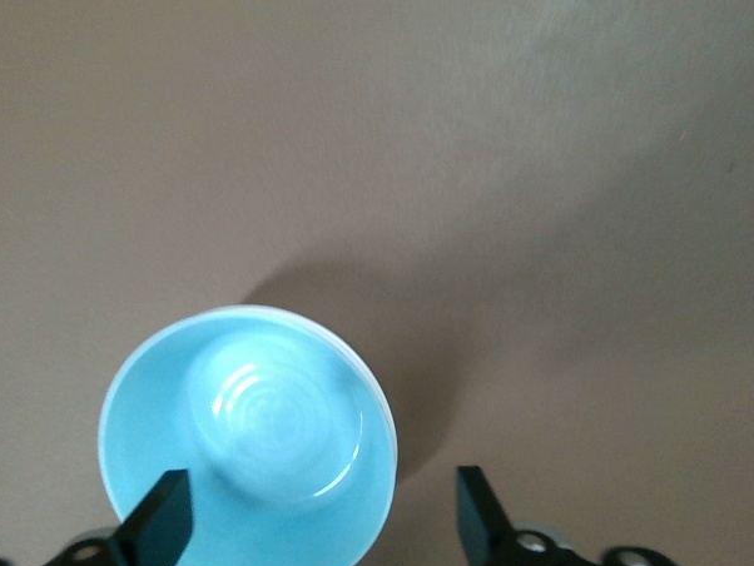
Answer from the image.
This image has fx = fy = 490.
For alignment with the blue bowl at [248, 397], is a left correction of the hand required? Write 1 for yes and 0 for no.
1

